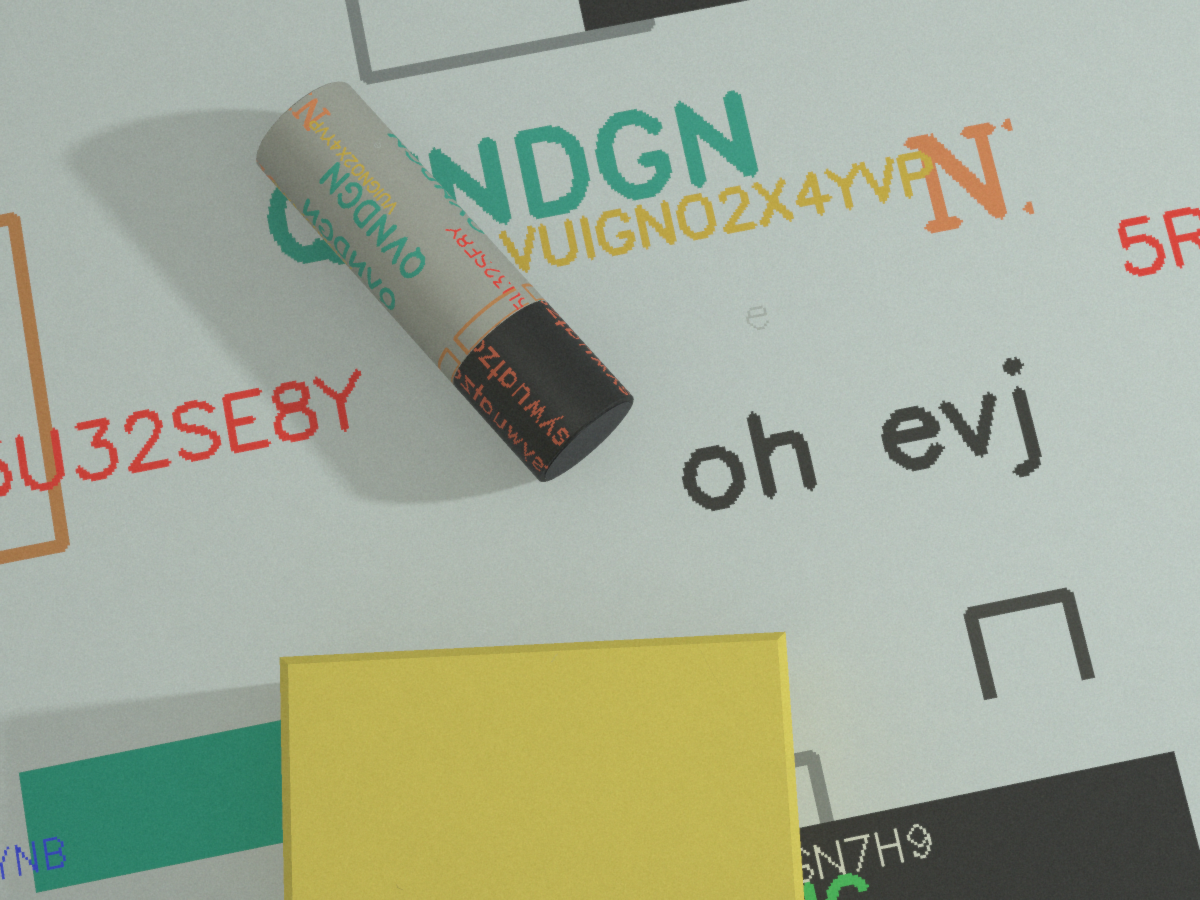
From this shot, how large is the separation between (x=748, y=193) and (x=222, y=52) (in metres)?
0.084

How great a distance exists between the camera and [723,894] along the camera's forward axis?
32.1cm

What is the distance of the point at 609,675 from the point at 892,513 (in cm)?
5.5

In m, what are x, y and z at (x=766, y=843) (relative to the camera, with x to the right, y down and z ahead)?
(0.022, 0.053, 0.322)

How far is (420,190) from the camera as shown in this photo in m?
0.351

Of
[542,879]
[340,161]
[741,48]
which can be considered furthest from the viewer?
[741,48]

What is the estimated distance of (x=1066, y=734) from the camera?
1.143ft

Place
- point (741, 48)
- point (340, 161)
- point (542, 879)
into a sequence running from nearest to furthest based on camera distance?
point (542, 879) → point (340, 161) → point (741, 48)

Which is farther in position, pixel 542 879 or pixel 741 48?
pixel 741 48

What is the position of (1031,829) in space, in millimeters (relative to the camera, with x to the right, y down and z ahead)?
(62, 54, 345)

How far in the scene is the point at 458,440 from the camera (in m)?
0.359

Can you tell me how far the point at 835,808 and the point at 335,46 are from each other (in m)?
0.139

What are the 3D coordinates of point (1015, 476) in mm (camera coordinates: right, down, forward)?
(62, 4, 358)

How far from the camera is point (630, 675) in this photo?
0.328m

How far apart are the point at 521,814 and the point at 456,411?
0.219ft

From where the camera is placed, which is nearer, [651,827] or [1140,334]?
[651,827]

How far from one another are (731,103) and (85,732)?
13.5 centimetres

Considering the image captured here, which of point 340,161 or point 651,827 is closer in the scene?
point 651,827

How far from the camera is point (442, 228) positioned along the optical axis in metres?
0.349

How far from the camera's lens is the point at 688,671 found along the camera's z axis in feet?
1.076

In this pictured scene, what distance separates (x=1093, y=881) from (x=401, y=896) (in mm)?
99

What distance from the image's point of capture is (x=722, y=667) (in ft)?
1.076

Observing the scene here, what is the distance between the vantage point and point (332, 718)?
12.85 inches
